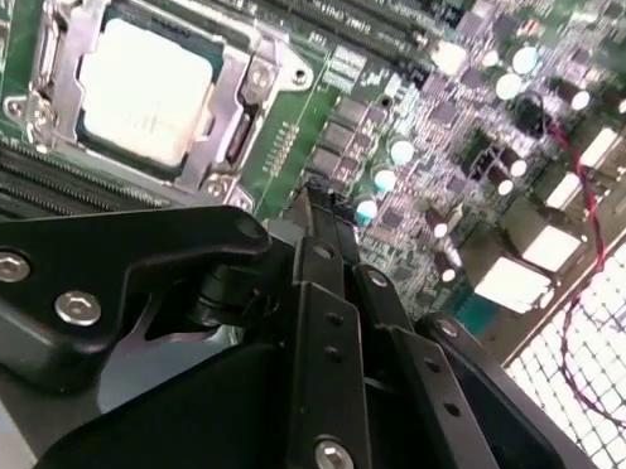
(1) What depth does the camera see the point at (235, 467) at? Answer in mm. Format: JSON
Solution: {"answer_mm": 63}
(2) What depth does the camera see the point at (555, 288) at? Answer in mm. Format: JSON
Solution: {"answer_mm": 187}
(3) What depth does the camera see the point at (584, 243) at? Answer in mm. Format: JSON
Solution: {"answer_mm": 181}
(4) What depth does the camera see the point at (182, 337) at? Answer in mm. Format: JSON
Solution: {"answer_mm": 104}
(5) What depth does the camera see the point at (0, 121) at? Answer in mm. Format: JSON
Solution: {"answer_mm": 188}
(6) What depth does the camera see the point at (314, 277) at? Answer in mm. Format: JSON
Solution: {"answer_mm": 106}
